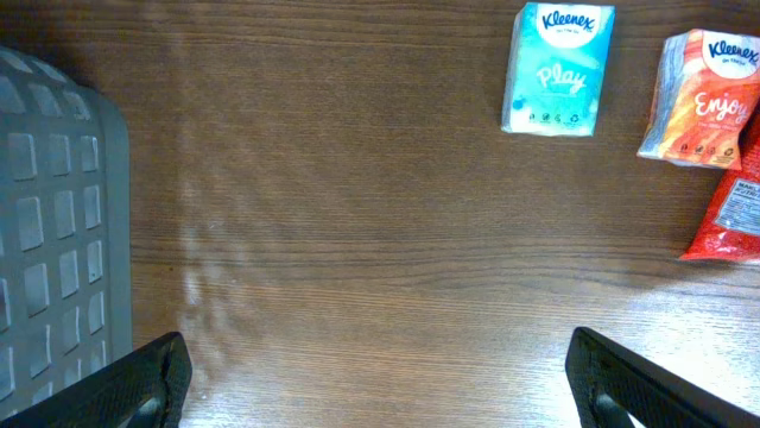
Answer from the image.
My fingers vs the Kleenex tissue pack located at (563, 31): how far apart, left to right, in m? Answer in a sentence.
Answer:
The left/right displacement of the Kleenex tissue pack located at (563, 31) relative to the tool tip is 0.109 m right.
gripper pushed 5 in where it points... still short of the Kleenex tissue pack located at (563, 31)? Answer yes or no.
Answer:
yes
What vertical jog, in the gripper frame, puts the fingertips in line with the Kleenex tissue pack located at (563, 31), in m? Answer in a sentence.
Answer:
The gripper's vertical error to the Kleenex tissue pack located at (563, 31), expressed in its own frame, is 0.070 m up.
